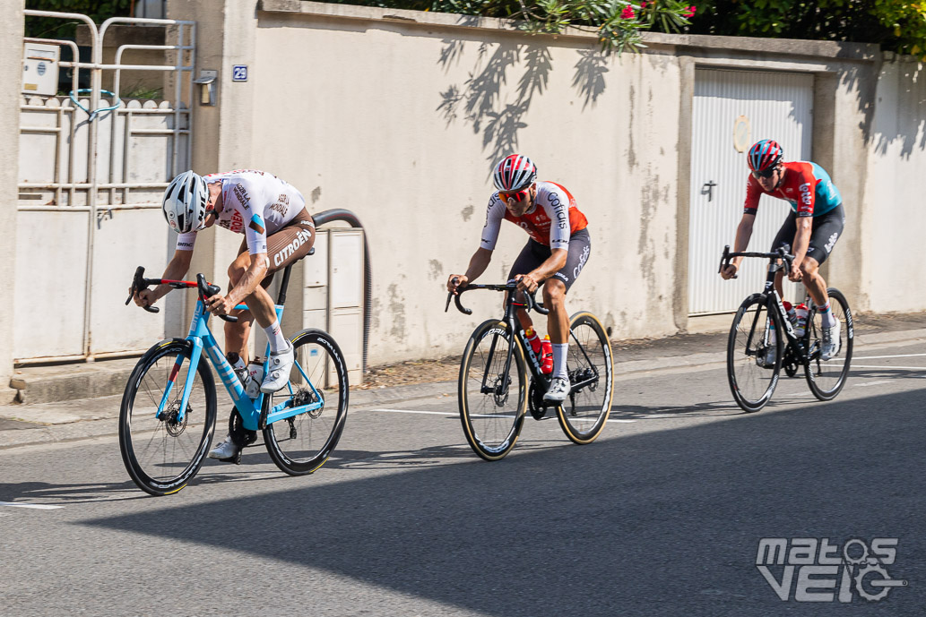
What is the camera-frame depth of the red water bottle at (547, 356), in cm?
1523.4
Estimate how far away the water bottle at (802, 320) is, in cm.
1850.0
